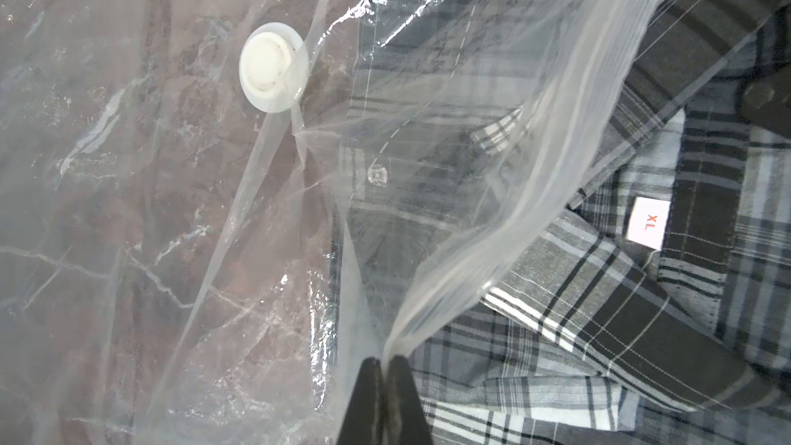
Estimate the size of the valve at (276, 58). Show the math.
True size ≈ 5.7 cm
Edges: (261, 110), (286, 25)
Size in the image = √((286 - 261)² + (110 - 25)²) = 89 px
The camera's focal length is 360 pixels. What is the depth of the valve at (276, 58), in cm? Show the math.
Distance from the camera = focal length · true size / size in the image = 360 · 5.7 / 89 = 23.1 cm
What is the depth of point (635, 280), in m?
0.166
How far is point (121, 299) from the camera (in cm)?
26.9
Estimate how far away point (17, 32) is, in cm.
30.2
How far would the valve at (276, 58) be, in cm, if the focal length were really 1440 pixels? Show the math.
Distance from the camera = focal length · true size / size in the image = 1440 · 5.7 / 89 = 92.2 cm
